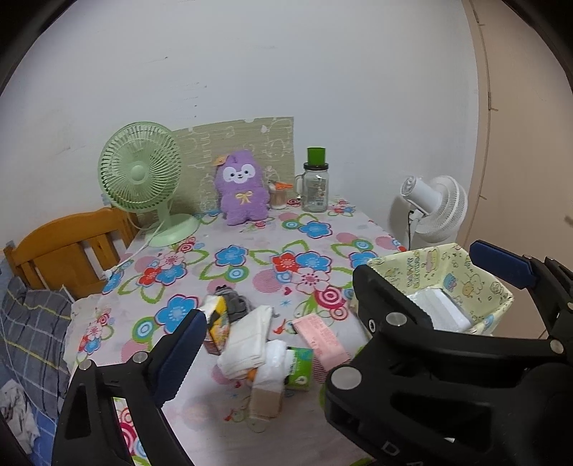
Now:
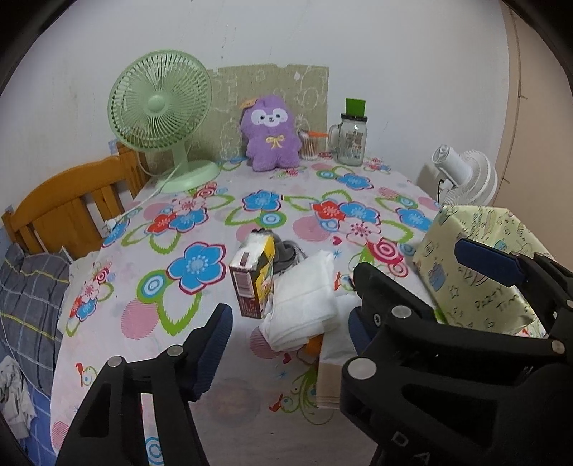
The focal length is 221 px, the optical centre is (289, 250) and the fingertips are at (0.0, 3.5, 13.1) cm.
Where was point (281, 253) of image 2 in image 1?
[236, 307]
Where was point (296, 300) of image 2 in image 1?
[239, 343]
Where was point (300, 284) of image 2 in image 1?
[242, 332]
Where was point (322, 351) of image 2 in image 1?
[255, 380]
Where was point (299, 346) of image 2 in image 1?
[243, 376]
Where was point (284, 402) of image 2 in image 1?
[234, 415]
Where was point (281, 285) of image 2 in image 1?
[233, 331]
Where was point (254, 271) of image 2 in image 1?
[209, 324]
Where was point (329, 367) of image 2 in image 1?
[259, 391]
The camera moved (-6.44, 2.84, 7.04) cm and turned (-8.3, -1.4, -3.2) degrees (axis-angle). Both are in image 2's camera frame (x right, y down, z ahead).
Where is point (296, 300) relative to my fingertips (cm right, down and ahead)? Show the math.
In image 1: (239, 343)
Lens distortion: too large to triangulate
Estimated depth ≈ 18.4 cm
Right of the camera = (x - centre x) * depth / focal length = (296 - 289) * 18.4 / 221 = 0.6 cm
Down from the camera = (y - centre y) * depth / focal length = (300 - 250) * 18.4 / 221 = 4.2 cm
Offset = (right, down, depth) - fingertips = (0.6, 4.2, 18.4) - (0.0, 3.5, 13.1) = (0.6, 0.7, 5.3) cm
If I closed now, would that point be between the fingertips? no
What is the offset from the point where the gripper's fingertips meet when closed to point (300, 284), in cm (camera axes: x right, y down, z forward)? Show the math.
In image 1: (242, 332)
Lens distortion: small
Without the rotation = (242, 332) rotated by (8.3, 1.4, 3.2) degrees = (246, 294)
Disparity in x = 246 - 300 = -54 px
Pixels from centre = 246 - 289 = -43 px
Depth = (focal length * move right - pixels from centre * move ahead) / disparity = (221 * (-6.44) - (-43) * 7.04) / (-54) = (-1423.24 - (-302.72)) / (-54) = -1120.52 / (-54) = 20.8 cm
Right of the camera = (x - centre x) * depth / focal length = (300 - 289) * 20.8 / 221 = 1.0 cm
Down from the camera = (y - centre y) * depth / focal length = (284 - 250) * 20.8 / 221 = 3.2 cm
Offset = (right, down, depth) - fingertips = (1.0, 3.2, 20.8) - (0.0, 3.5, 13.1) = (1.0, -0.3, 7.7) cm
If I closed now, would that point be between the fingertips? no
